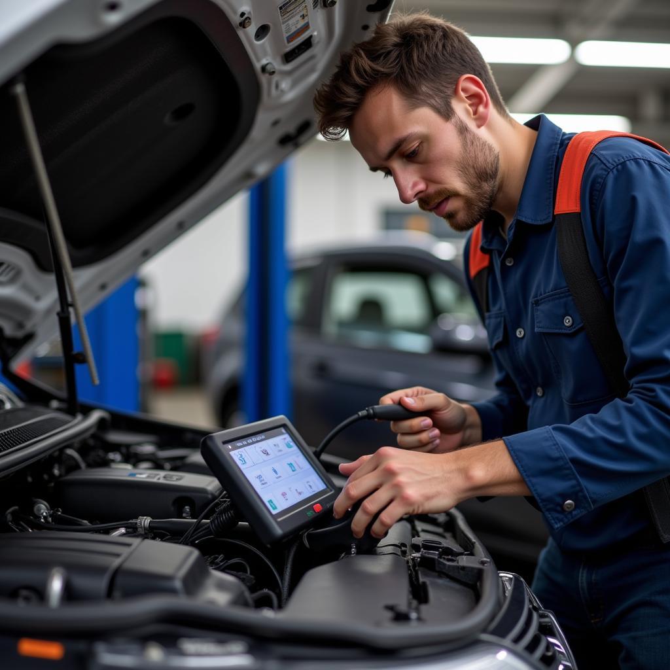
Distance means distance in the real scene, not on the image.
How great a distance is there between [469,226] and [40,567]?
94 cm

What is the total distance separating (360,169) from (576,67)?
4.60 metres

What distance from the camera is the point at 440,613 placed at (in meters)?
0.91

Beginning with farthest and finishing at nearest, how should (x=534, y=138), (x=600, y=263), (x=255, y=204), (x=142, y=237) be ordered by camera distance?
(x=255, y=204), (x=142, y=237), (x=534, y=138), (x=600, y=263)

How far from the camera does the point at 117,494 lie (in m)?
1.32

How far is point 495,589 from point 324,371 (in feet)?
8.99

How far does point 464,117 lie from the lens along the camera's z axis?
4.24 ft

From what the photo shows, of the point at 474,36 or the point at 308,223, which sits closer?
the point at 474,36

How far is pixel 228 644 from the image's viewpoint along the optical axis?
0.73 meters

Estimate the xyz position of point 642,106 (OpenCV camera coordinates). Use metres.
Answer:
(4.40, -3.28, 10.09)

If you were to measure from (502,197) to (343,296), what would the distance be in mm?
2653

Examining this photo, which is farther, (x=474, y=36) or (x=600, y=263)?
(x=474, y=36)

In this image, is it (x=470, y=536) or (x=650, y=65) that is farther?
(x=650, y=65)

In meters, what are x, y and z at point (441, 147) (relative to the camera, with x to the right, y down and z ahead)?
(0.19, -0.33, 1.26)

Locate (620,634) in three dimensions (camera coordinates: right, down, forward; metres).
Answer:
(0.50, 0.52, 1.23)

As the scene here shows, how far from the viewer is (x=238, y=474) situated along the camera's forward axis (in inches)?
41.7

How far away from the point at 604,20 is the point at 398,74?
6323 mm

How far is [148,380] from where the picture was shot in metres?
6.93

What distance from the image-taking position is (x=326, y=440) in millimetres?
1370

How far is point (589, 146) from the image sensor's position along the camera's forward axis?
123 cm

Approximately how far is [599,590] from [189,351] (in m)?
10.3

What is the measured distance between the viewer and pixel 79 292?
5.91 feet

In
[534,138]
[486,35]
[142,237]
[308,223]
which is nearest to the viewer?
[534,138]
